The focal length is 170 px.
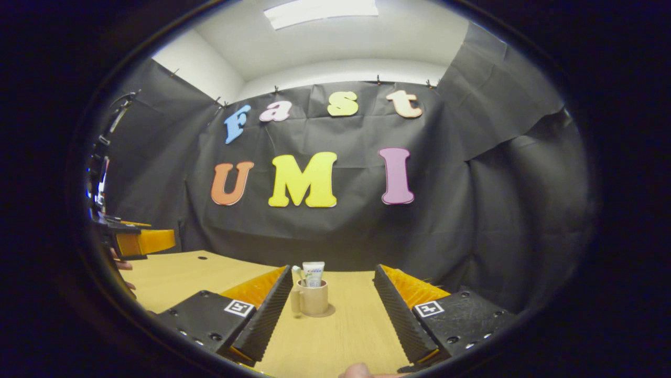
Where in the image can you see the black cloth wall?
(472, 210)

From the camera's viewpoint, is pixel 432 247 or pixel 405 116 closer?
pixel 432 247

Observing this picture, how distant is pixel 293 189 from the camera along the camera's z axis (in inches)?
31.21

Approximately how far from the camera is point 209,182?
931 mm

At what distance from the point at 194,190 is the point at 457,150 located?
1799 mm

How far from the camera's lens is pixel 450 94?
2.418ft

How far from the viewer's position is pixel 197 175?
979 millimetres

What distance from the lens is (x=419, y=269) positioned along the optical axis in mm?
625

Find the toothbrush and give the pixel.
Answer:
[298, 272]

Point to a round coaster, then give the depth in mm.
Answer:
(327, 313), 315 mm

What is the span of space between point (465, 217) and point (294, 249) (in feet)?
2.747

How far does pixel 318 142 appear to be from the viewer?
2.857ft

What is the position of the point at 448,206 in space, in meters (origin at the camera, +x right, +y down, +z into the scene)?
(0.533, 0.065, 0.668)

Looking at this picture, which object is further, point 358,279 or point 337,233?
point 337,233

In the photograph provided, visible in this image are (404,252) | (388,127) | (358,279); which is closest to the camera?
(358,279)

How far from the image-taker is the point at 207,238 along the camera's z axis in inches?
31.05

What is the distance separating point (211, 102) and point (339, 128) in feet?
4.681

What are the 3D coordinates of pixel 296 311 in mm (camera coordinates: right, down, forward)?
(-98, 328, 308)

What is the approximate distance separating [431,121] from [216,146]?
1.549 m

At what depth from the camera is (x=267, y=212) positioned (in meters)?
0.780
